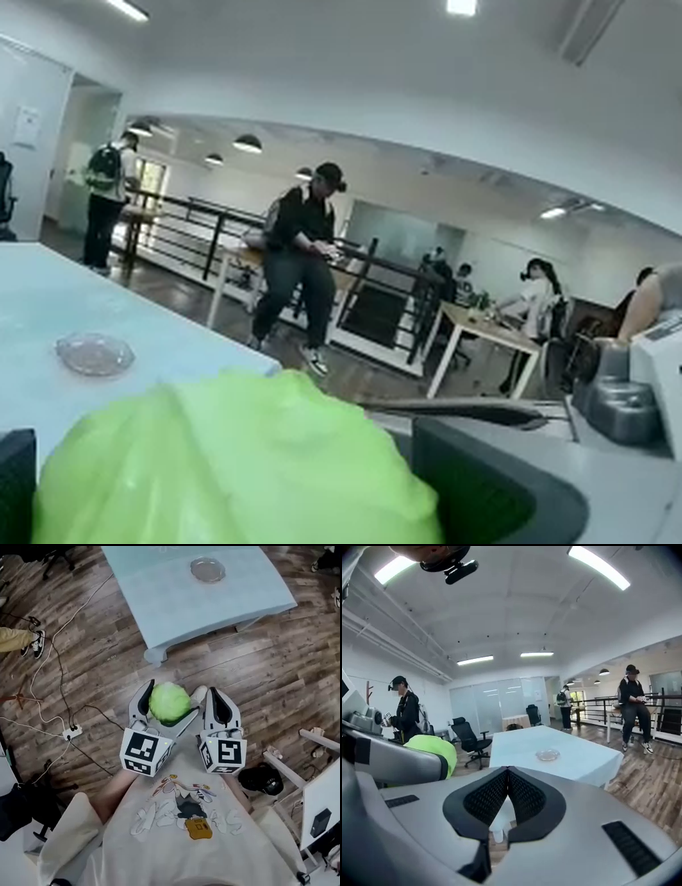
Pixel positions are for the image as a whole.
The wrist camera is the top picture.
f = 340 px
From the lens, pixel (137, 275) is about 345 centimetres away.
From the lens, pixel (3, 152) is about 227 centimetres away.
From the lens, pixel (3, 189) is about 228 centimetres away.
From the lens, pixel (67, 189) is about 390 centimetres away.
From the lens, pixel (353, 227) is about 509 centimetres away.
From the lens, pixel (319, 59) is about 344 centimetres away.
